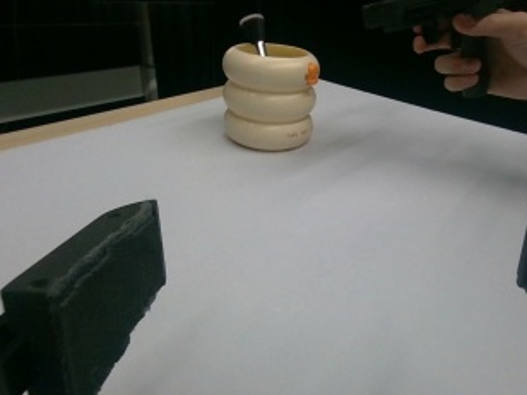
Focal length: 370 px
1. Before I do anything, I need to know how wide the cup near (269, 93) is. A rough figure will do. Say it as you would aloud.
Ten centimetres
